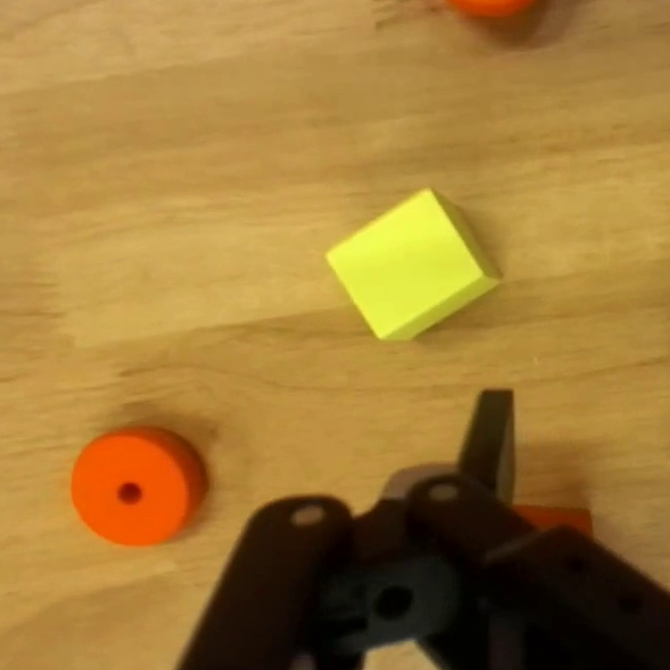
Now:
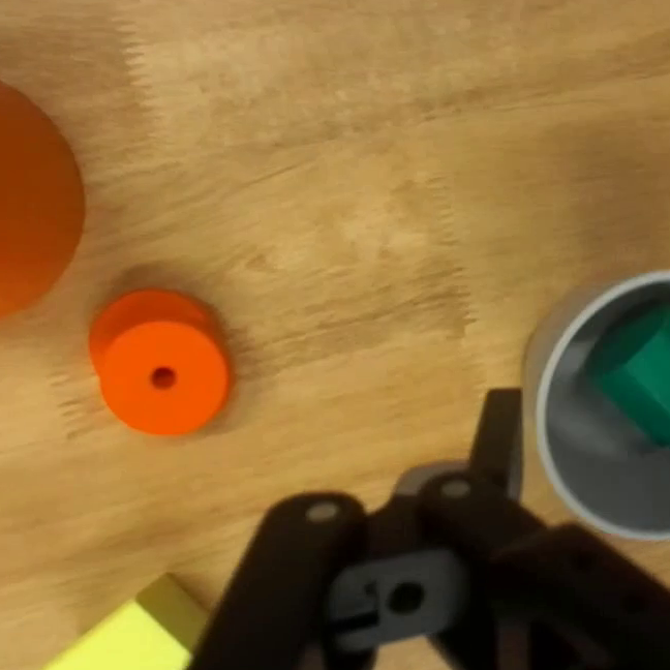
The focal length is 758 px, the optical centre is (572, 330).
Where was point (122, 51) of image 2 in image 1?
out of view
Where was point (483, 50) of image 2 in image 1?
out of view
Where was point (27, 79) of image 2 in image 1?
out of view
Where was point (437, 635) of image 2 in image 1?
on the gripper
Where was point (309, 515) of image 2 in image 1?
on the gripper
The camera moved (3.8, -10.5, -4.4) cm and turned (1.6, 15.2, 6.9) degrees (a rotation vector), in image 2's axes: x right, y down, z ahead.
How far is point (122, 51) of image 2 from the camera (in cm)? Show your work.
In image 1: out of view, so can't triangulate
Depth ≈ 23.4 cm
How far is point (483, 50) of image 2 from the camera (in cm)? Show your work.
In image 1: out of view, so can't triangulate
Depth ≈ 26.5 cm
